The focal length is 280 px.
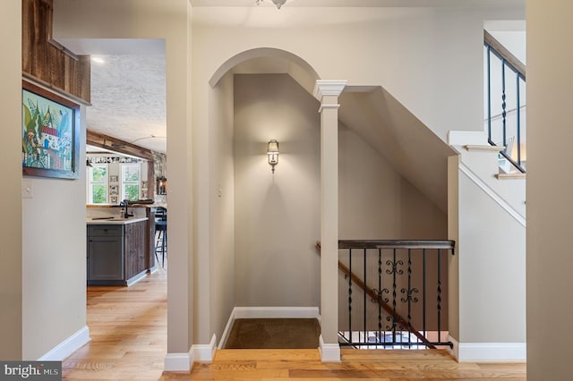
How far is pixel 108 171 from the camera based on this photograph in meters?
9.60

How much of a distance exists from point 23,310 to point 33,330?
19cm

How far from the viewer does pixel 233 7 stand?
7.46 feet

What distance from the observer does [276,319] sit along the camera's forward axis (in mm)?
3578

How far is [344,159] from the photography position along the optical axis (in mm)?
3680

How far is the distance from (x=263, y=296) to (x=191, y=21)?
3.07 m

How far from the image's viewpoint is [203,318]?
2.28 metres

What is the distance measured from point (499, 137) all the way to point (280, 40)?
332 cm

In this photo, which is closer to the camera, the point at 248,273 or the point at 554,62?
the point at 554,62

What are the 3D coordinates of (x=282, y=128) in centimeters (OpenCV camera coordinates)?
(-5, -80, 365)

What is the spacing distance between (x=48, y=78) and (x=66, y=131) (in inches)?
16.8

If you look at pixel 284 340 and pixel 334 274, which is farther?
pixel 284 340

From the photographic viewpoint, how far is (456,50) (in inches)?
91.8

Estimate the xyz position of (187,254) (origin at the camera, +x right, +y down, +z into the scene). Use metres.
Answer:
(-0.75, 0.48, 2.15)

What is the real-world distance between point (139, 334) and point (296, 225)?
6.73ft

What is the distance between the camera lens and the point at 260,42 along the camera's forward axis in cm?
230

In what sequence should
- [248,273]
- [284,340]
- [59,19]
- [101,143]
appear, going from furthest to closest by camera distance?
[101,143] → [248,273] → [284,340] → [59,19]

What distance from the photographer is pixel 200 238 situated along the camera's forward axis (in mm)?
2273

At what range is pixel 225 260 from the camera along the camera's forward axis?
298 centimetres

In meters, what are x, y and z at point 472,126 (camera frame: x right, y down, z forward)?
(1.52, -0.52, 2.32)

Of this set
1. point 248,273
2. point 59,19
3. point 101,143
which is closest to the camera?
point 59,19

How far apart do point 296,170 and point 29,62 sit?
2.63 metres

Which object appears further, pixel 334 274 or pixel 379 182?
pixel 379 182
